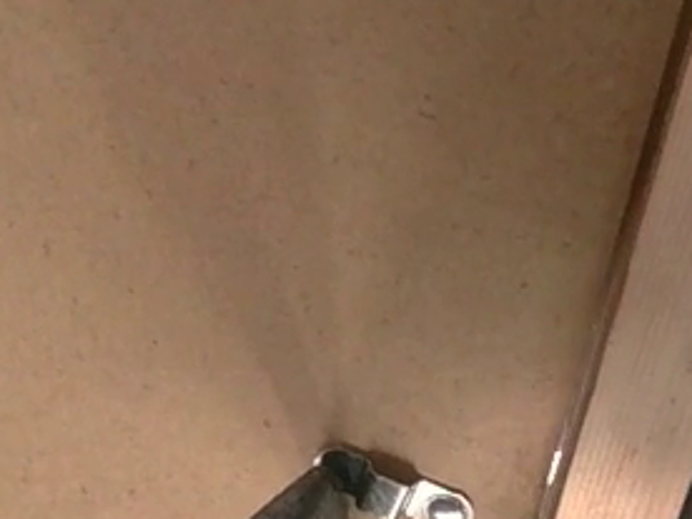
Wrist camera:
### Compute the depth of pixel column 236, row 244 in camera coordinates. In centimetres, please. A rough figure will do. Don't use digits.
fifteen centimetres

### Measure the straight-line distance from pixel column 109, row 21 to pixel column 68, row 485. In centimetres, please. A rough figure will do. Don't use digits.
seven centimetres

### Estimate the true distance between pixel column 387, row 297 and pixel column 236, row 244. In centimetres, please. A rough figure will do. Don't use digits.
two centimetres

### how far behind pixel column 587, row 342, depth-wise, is pixel column 68, row 485? In centimetres, please. A rough figure will do. Don't use digits.
three centimetres

### Depth comparison between pixel column 387, row 297 and pixel column 597, row 56: which is farther?
pixel column 387, row 297

### Q: distance between pixel column 500, row 129 and pixel column 587, row 342? In centimetres, please. A rough figure will do. Don't use digits.
three centimetres

### What depth does the camera see pixel column 500, row 129 at? In centimetres, please. A rough figure will do. Don't use digits.
thirteen centimetres

